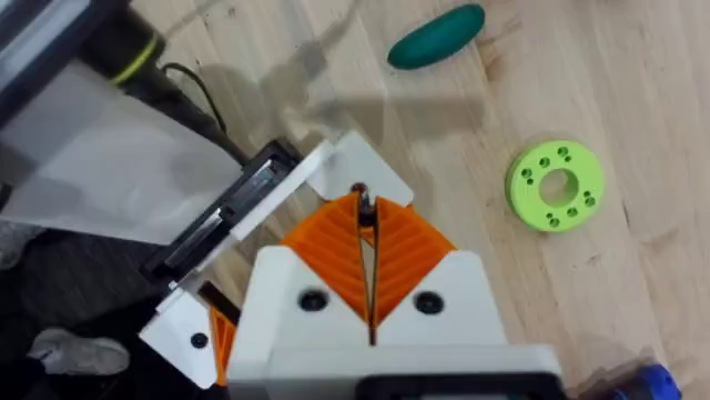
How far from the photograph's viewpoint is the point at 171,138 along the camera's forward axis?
6.61 inches

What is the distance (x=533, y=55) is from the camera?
0.378 metres

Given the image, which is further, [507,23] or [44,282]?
[44,282]

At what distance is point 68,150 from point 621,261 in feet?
1.556

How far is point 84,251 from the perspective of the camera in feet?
4.830

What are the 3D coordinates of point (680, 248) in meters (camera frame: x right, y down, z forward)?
(0.331, 0.056, 0.418)

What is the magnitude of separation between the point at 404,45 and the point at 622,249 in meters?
0.305

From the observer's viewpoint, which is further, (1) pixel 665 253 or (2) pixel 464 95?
(1) pixel 665 253

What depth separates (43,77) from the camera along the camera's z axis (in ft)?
0.326

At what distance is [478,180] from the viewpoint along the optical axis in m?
0.403

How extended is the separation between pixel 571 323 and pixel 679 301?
4.51 inches

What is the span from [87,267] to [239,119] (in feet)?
4.738

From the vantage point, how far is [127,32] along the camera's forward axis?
10.9cm

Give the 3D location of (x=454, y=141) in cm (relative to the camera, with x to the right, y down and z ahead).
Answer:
(9.2, -5.1, 39.6)

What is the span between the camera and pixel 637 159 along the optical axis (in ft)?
1.306

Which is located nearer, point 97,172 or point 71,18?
point 71,18

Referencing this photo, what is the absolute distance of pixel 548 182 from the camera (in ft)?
1.315

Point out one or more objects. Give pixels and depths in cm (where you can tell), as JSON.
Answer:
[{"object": "small dark screw", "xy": [367, 217]}, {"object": "dark green vegetable", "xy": [436, 37], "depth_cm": 35.0}, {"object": "white holder", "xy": [338, 161], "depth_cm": 22.4}]
